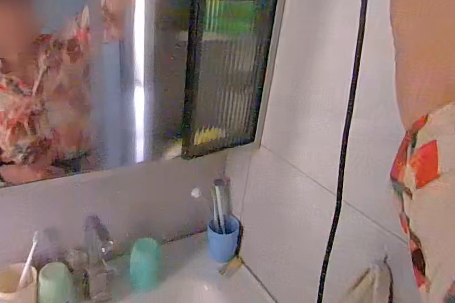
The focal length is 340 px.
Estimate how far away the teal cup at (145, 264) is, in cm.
74.2
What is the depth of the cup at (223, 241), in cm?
80.6
